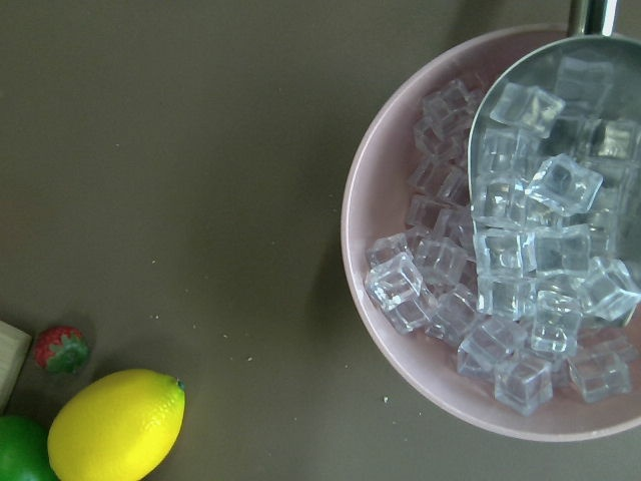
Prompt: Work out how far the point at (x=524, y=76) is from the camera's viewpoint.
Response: About 0.22 m.

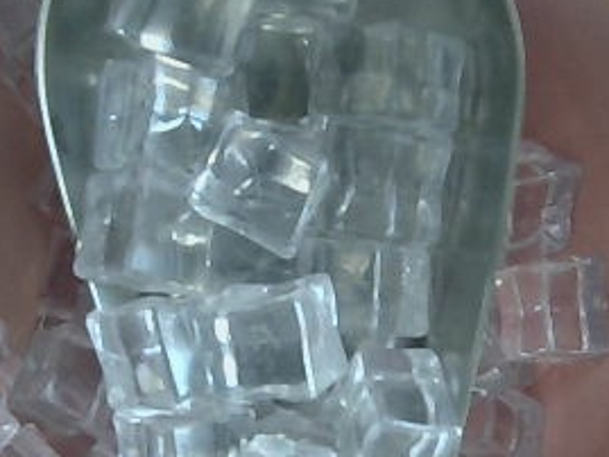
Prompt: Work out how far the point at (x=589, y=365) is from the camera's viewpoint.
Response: About 0.26 m.

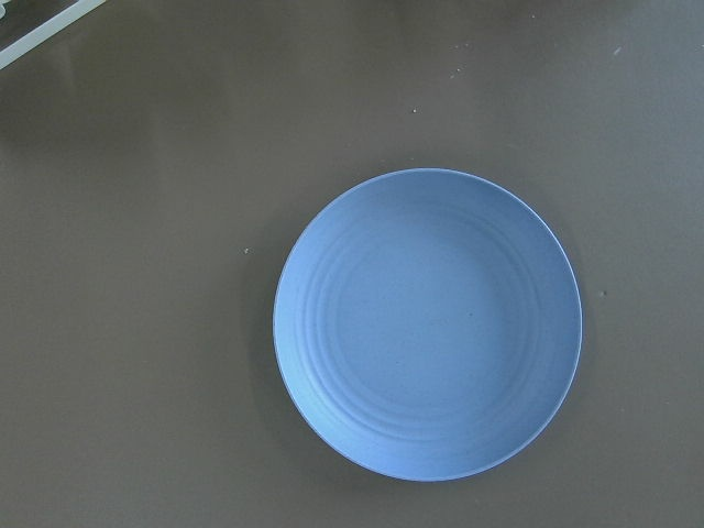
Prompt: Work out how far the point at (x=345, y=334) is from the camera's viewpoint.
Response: About 0.39 m.

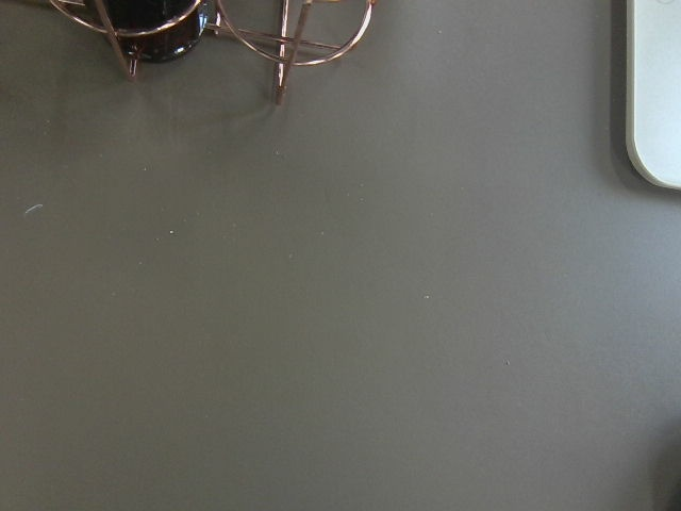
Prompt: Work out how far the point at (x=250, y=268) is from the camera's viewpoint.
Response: About 0.31 m.

